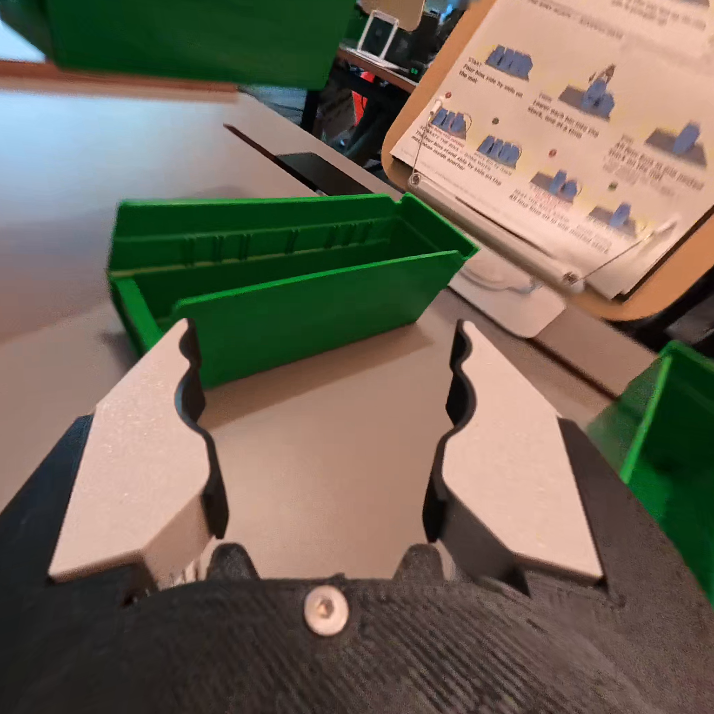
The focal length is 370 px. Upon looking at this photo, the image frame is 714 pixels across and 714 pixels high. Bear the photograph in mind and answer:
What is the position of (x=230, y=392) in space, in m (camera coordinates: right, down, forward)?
(-0.098, 0.027, 0.281)

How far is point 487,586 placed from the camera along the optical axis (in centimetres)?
6.5

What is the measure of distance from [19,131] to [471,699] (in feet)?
2.100

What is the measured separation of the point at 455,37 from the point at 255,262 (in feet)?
1.129

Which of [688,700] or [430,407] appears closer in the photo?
[688,700]

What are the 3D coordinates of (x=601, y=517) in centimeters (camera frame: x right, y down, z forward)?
(4.2, 2.8, 7.0)

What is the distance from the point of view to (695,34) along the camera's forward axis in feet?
1.116

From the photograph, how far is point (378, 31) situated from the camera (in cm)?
168.5

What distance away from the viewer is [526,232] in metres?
0.384

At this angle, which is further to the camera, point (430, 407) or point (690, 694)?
point (430, 407)

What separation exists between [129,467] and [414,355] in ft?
1.086

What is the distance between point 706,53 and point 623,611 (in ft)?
1.571

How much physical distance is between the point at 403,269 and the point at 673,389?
0.864ft

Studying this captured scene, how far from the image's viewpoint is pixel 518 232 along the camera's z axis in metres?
0.386

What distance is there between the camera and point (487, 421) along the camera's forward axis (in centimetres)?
8.8

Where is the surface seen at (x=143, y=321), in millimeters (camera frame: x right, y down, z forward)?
(-134, -22, 222)

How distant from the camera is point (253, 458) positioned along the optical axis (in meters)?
0.253

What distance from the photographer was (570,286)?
372mm

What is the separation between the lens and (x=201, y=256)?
280 mm

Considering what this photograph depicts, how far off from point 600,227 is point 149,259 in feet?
1.296

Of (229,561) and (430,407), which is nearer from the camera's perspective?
(229,561)
